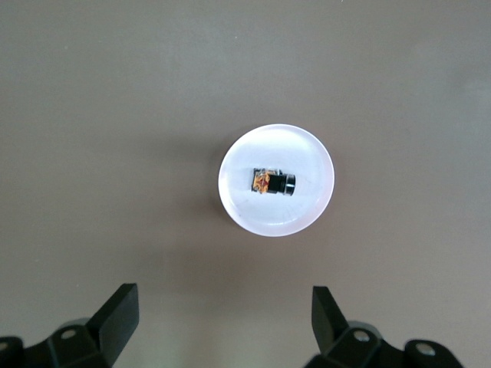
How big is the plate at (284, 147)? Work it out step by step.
Physical size ≈ 18.4 cm
Edge pixels: (235, 221), (317, 139)
Apparent size = √((317 - 235)² + (221 - 139)²) = 116 px
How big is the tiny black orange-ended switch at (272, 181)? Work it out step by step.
Physical size ≈ 6.6 cm
Edge pixels: (252, 180), (295, 183)
Apparent size = √((295 - 252)² + (183 - 180)²) = 43 px
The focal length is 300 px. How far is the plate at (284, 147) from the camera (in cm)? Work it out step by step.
Distance = focal length × physical size / apparent size = 300 × 18.4 / 116 = 47.6 cm
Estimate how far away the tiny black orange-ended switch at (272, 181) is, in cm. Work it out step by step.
Distance = focal length × physical size / apparent size = 300 × 6.6 / 43 = 46.0 cm
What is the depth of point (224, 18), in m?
0.416
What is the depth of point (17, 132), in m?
0.441
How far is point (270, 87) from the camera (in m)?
0.447
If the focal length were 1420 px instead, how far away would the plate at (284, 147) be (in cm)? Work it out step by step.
Distance = focal length × physical size / apparent size = 1420 × 18.4 / 116 = 225.2 cm
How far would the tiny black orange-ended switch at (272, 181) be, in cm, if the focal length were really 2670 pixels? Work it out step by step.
Distance = focal length × physical size / apparent size = 2670 × 6.6 / 43 = 409.8 cm
